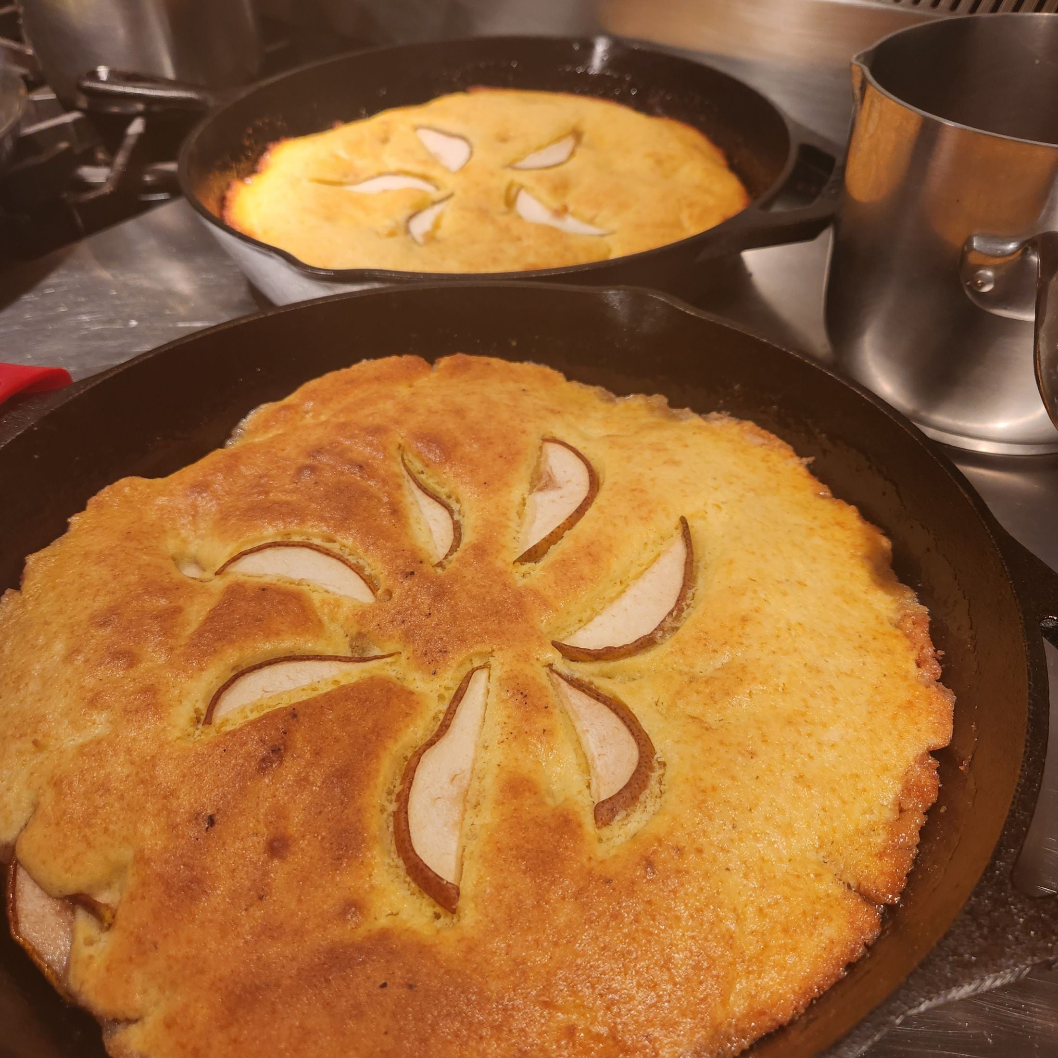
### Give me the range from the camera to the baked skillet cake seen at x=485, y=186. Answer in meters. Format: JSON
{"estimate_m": 0.602}

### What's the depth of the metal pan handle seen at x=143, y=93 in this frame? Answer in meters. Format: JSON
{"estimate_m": 0.600}

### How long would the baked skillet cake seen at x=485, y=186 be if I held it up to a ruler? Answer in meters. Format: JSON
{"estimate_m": 0.252}

